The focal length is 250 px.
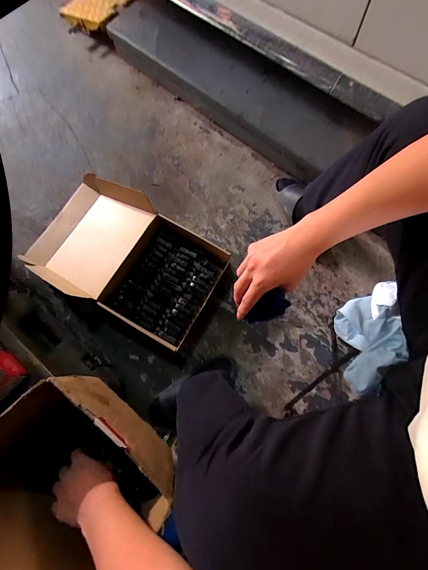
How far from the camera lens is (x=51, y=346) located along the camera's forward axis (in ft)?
2.201

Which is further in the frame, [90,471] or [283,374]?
[283,374]

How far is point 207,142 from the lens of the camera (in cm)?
92.4

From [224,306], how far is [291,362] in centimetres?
26.4

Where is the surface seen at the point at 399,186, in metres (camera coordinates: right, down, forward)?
(0.213, -0.113, 0.281)

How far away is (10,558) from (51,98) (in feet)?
4.268

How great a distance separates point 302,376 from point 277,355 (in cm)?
9.4

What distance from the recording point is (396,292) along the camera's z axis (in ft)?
1.410

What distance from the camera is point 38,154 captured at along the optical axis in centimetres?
92.6

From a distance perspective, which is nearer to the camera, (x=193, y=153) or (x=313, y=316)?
(x=313, y=316)

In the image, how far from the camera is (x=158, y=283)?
772 millimetres

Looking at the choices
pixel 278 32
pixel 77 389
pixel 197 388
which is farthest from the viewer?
pixel 278 32

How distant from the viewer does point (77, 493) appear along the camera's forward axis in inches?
14.32

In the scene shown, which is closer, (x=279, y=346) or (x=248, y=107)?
(x=279, y=346)

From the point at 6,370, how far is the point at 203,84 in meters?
1.146

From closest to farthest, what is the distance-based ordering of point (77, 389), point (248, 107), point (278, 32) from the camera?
point (77, 389), point (278, 32), point (248, 107)

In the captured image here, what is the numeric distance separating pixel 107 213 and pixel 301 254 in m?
0.729

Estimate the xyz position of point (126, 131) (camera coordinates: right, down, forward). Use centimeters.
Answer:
(-35.8, -62.8, 100.5)

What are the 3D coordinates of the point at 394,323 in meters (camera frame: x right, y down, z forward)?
(0.309, 0.065, 0.419)

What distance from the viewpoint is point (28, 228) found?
0.857m

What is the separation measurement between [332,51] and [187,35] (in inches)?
19.95

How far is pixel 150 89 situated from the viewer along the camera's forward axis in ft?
3.281

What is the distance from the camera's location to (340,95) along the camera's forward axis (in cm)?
71.3
